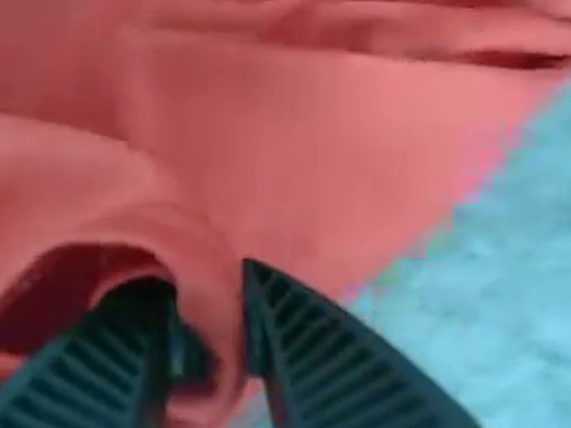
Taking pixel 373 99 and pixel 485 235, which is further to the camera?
pixel 485 235

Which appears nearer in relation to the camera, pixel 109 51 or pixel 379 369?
pixel 379 369

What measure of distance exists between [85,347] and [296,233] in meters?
0.089

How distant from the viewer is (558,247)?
0.214 meters

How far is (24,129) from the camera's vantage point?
0.146m

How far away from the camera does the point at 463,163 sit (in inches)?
7.29

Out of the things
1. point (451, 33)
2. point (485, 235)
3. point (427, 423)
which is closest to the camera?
point (427, 423)

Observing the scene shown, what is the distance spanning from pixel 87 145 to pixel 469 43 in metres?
0.088

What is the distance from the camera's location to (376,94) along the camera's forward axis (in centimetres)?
17.4

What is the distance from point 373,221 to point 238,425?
0.255ft

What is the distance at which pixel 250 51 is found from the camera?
0.175 m

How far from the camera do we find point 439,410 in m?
0.093

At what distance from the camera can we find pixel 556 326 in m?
0.219

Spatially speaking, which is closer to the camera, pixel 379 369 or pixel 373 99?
pixel 379 369

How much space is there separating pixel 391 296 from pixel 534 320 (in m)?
0.040

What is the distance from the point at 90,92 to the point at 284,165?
0.166ft

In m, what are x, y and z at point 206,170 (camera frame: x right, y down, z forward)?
(-0.019, -0.010, 0.179)

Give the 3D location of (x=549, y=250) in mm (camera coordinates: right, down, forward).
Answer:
(72, 10, 214)

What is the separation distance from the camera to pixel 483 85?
17.2 cm

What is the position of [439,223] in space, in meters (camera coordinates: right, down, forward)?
(0.042, 0.002, 0.211)

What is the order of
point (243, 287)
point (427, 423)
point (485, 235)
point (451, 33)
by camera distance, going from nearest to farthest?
point (427, 423) < point (243, 287) < point (451, 33) < point (485, 235)

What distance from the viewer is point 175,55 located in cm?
17.6

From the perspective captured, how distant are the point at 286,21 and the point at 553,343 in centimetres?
11.8
